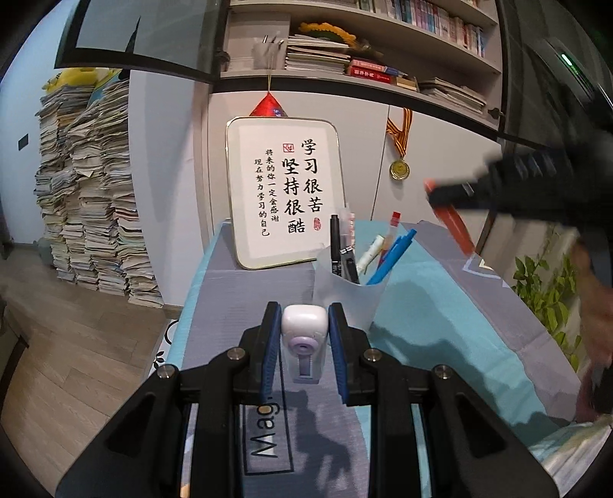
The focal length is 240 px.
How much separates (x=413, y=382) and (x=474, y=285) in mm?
394

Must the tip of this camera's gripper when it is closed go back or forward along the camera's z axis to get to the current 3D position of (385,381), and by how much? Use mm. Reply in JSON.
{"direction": "back", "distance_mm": 67}

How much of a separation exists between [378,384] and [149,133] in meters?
0.726

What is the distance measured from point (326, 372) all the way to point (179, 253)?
659mm

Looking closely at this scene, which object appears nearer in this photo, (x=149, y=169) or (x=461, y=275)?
(x=461, y=275)

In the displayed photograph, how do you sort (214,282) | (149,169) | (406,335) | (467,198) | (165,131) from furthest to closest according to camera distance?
(149,169) > (165,131) > (214,282) > (406,335) > (467,198)

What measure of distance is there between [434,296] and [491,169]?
0.286m

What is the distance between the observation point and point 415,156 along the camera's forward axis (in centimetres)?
63.6

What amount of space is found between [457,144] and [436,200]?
2.288ft

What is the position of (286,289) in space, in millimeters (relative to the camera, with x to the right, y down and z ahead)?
(-29, 54, 318)

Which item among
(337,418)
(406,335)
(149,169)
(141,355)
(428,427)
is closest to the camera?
(428,427)

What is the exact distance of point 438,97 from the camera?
0.634 m

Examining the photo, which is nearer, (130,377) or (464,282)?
(464,282)

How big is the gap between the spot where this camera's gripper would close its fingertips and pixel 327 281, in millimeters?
80

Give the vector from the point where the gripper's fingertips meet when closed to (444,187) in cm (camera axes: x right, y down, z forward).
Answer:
(9.4, -7.8, 0.6)

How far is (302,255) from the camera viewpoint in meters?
0.372

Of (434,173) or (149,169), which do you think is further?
(434,173)

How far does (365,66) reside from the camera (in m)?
0.507

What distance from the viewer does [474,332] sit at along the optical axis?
255 mm

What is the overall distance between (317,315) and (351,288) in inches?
3.56

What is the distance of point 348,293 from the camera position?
19.7 centimetres

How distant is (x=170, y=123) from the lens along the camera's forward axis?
482 mm

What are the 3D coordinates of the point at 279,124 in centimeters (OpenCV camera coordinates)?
(-4.5, -20.1, 33.7)

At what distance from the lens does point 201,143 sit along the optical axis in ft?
1.861

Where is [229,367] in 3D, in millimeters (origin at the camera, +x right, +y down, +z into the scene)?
(-26, 39, 69)

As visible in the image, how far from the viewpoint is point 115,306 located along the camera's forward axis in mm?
812

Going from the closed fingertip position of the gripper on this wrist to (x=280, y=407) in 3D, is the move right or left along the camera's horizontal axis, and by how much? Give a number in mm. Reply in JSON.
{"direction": "left", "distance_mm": 24}
